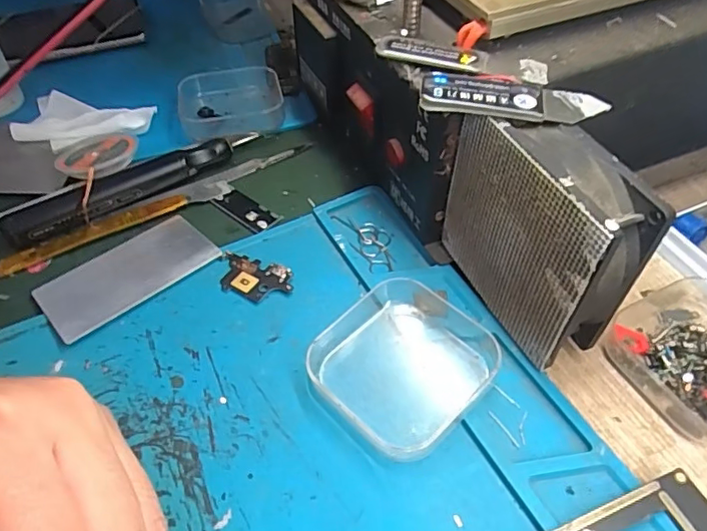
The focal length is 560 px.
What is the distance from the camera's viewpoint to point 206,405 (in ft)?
0.741

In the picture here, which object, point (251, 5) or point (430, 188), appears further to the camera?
point (251, 5)

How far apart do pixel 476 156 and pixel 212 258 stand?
0.136 meters

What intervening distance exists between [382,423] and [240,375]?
6.3 centimetres

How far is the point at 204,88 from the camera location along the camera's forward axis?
0.366 metres

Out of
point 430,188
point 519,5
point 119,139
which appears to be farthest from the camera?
point 119,139

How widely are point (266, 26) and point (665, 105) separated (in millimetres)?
292

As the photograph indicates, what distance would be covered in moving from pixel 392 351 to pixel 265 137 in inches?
6.79

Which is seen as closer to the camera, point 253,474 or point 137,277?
point 253,474

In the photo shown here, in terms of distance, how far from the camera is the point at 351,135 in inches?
12.82

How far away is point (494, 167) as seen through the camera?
21.1 centimetres

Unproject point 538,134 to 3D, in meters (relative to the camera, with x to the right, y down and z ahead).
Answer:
(0.065, -0.046, 0.197)

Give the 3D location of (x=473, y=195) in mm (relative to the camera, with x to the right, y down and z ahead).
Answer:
(50, -29, 235)

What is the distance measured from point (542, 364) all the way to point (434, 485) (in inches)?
2.55

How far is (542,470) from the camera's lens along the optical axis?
0.204m

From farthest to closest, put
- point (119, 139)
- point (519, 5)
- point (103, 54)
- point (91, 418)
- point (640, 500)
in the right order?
point (103, 54), point (119, 139), point (519, 5), point (640, 500), point (91, 418)

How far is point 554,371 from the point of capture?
23.8 cm

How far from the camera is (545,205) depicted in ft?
0.618

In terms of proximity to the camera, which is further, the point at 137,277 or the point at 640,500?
the point at 137,277

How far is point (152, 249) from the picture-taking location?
0.282 metres

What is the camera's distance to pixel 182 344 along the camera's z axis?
0.246 meters

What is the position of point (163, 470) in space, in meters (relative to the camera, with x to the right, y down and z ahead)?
(-0.071, 0.077, 0.209)

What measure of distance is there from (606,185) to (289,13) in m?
0.326
